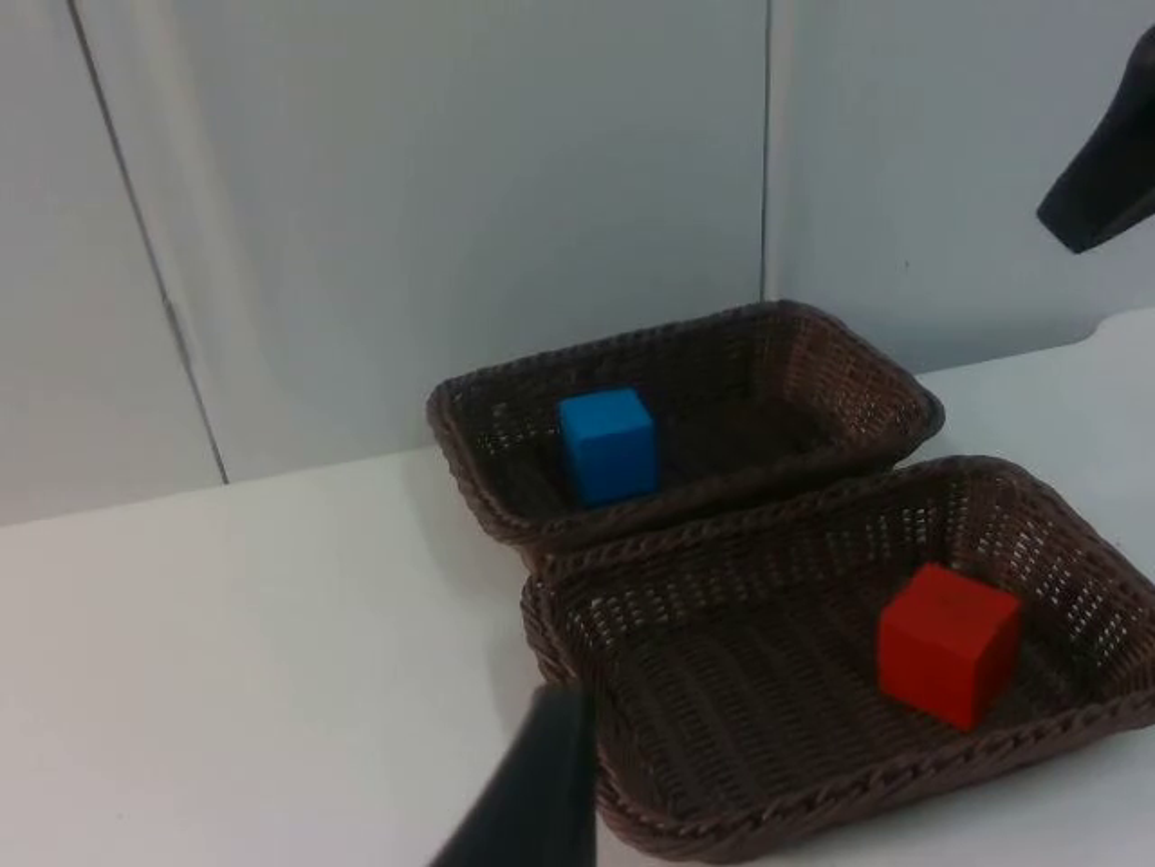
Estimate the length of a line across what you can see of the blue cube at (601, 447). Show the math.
Real size: about 5.4 cm
Opposite edges: (568, 454), (655, 437)
Apparent size = sqrt((655 - 568)^2 + (454 - 437)^2) = 89 px
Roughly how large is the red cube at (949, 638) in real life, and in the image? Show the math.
Real size: about 6.7 cm
Opposite edges: (918, 707), (976, 582)
Apparent size = sqrt((976 - 918)^2 + (707 - 582)^2) = 138 px
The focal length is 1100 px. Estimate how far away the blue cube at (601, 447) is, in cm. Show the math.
Depth = focal length * real size / apparent size = 1100 * 5.4 / 89 = 66.7 cm
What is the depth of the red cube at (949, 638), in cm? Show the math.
Depth = focal length * real size / apparent size = 1100 * 6.7 / 138 = 53.4 cm
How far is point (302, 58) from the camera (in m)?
0.638
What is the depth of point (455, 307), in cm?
74.7
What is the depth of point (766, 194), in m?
0.756
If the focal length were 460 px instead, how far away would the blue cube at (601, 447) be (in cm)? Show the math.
Depth = focal length * real size / apparent size = 460 * 5.4 / 89 = 27.9 cm
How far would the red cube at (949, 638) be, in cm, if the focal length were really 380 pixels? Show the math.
Depth = focal length * real size / apparent size = 380 * 6.7 / 138 = 18.4 cm
